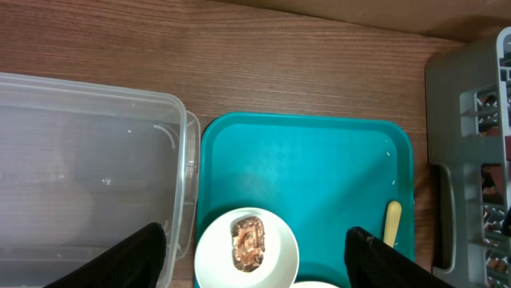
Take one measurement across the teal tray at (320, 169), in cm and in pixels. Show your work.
Physical span ≈ 30.3 cm
Edges: (199, 195), (413, 206)
Span in pixels = √((413 - 199)² + (206 - 195)²) = 214 px
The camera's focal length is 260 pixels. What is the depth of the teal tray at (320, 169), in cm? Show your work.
Distance from the camera = focal length · physical span / span in pixels = 260 · 30.3 / 214 = 36.8 cm
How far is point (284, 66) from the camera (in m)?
0.368
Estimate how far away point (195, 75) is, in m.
0.347
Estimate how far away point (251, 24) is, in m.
0.364
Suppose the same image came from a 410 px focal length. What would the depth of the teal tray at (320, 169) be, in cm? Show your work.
Distance from the camera = focal length · physical span / span in pixels = 410 · 30.3 / 214 = 58.1 cm
